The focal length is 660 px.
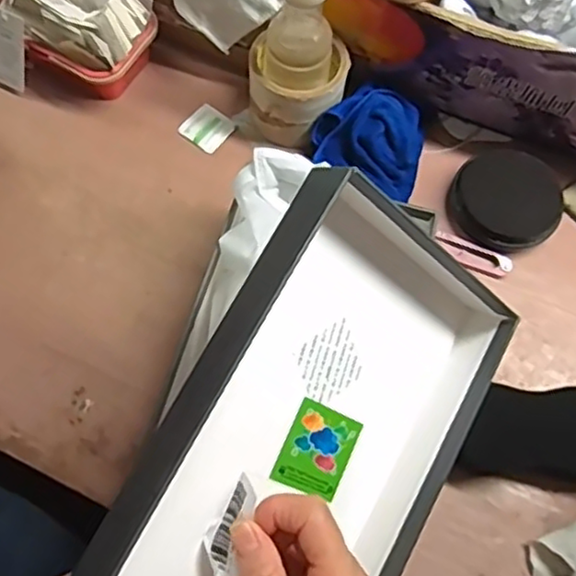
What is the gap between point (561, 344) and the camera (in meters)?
0.584

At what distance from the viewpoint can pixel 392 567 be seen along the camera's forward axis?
0.402m

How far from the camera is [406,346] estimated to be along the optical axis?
0.429 meters

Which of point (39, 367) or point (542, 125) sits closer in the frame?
point (39, 367)

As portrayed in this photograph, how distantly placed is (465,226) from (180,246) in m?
0.253

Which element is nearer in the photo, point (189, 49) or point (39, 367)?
point (39, 367)

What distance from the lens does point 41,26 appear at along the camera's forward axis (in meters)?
0.581

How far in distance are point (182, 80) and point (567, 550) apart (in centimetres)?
51.6

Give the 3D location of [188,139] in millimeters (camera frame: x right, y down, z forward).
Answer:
(-99, -147, 631)

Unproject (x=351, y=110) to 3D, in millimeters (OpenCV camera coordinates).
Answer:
(56, -162, 590)

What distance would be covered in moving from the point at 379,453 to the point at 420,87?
357mm

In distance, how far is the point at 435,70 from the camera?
594 mm

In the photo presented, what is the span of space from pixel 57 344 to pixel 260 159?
0.238 meters

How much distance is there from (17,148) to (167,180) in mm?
158

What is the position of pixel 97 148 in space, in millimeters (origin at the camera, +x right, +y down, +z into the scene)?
(-189, -139, 631)

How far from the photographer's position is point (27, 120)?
0.636 m

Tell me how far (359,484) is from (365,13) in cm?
40.4

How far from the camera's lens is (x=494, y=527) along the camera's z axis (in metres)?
0.526

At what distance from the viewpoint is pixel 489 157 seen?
58.9 centimetres

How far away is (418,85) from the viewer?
0.619 meters
